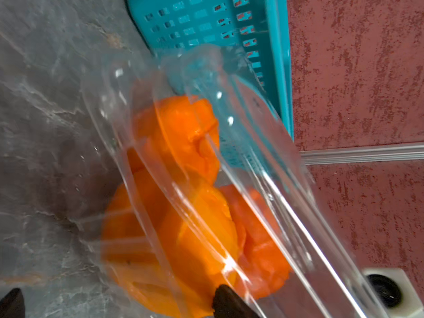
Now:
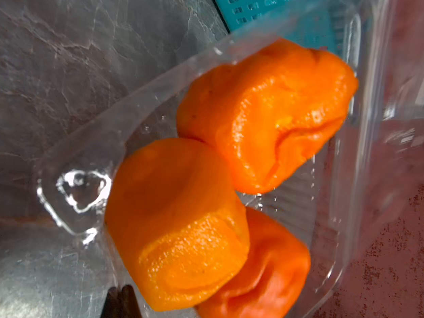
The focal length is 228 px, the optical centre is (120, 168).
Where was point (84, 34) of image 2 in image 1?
[71, 102]
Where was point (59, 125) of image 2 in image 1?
[48, 182]
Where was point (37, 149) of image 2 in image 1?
[27, 206]
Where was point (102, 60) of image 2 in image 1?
[86, 123]
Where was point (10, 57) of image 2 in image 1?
[8, 122]
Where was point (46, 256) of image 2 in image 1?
[32, 317]
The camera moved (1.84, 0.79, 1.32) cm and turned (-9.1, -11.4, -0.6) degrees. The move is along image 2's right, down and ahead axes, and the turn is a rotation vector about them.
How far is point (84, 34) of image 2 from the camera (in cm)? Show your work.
Same point in image 1: (71, 102)
Lens distortion: small, but non-square pixels can throw off triangulation
Depth ≈ 12.9 cm
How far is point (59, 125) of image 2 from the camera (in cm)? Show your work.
Same point in image 1: (48, 182)
Lens distortion: small
Without the rotation = (48, 182) rotated by (9.1, 11.4, 0.6) degrees = (96, 145)
Disparity in x = 96 - 59 = 37 px
Pixels from centre = 96 - 120 = -24 px
Depth = (focal length × move right - pixels from centre × move ahead) / disparity = (228 × 1.84 - (-24) × 1.32) / 37 = (419.52 - (-31.68)) / 37 = 451.2 / 37 = 12.2 cm
